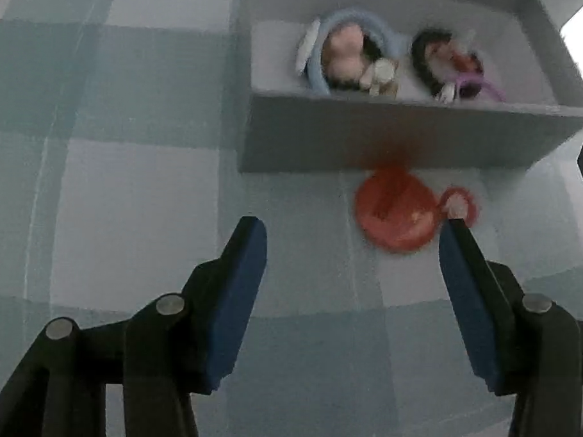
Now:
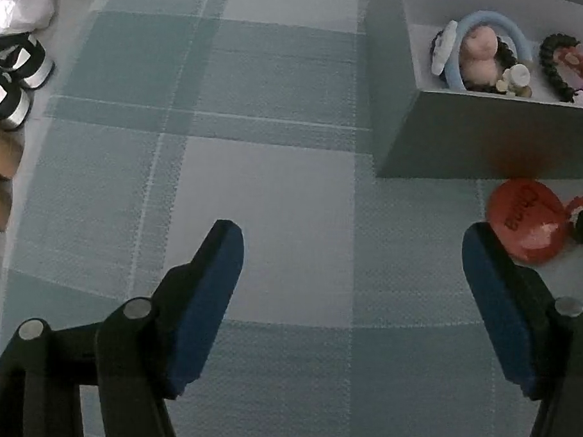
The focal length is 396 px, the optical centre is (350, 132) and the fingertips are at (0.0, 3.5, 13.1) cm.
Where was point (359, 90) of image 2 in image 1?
[228, 89]
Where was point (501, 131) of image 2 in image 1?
[361, 127]
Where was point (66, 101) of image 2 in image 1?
out of view
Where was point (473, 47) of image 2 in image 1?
[337, 45]
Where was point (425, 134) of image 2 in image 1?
[279, 132]
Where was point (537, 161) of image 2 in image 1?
[405, 154]
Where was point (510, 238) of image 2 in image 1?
[380, 228]
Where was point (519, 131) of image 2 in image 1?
[381, 126]
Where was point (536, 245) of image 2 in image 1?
[406, 234]
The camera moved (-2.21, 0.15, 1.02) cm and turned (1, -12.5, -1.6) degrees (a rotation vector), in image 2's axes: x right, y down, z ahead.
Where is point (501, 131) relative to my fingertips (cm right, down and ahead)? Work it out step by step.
In image 1: (361, 127)
Lens distortion: too large to triangulate
Depth by eye ≈ 13.7 cm
Right of the camera ≈ 5.5 cm
Down from the camera ≈ 0.0 cm
Offset = (right, down, depth) − fingertips = (5.5, 0.0, 13.7) − (0.0, 3.5, 13.1) = (5.5, -3.5, 0.6) cm
Between the fingers? no
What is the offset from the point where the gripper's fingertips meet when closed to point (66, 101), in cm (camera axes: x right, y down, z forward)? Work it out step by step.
In image 1: out of view, so can't triangulate
Depth by eye ≈ 15.7 cm
Right of the camera ≈ -13.9 cm
Down from the camera ≈ -1.5 cm
Offset = (right, down, depth) − fingertips = (-13.9, -1.5, 15.7) − (0.0, 3.5, 13.1) = (-13.9, -5.0, 2.6) cm
Between the fingers? no
